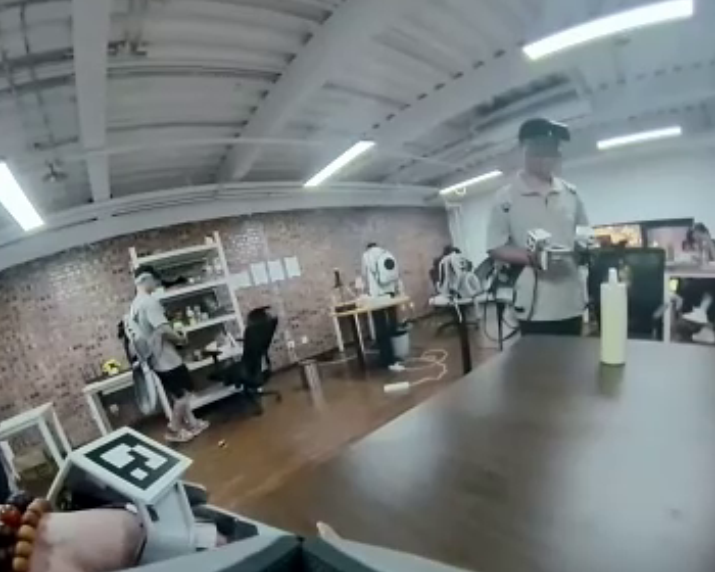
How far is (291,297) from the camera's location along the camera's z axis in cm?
448.9

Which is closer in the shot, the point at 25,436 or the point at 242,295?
the point at 25,436

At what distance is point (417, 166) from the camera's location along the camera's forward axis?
5271 millimetres

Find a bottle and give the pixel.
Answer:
(613, 317)

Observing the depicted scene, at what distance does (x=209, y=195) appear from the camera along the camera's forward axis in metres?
3.662

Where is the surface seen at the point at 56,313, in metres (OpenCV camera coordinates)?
(-3.244, 0.064, 2.480)

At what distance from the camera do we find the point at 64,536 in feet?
0.266

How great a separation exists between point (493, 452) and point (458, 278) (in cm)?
210.6

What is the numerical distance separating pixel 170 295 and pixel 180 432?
1.374m

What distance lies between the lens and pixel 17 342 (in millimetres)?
2135

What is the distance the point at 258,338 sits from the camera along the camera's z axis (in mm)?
2672

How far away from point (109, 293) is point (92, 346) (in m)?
0.643

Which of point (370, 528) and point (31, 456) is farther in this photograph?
point (31, 456)

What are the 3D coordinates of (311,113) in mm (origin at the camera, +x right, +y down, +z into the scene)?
(-449, -1936, 3428)

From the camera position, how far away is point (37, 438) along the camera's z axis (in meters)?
1.920

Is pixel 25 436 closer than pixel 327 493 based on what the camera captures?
No

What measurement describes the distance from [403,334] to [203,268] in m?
2.619

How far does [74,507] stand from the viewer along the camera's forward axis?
0.401 feet
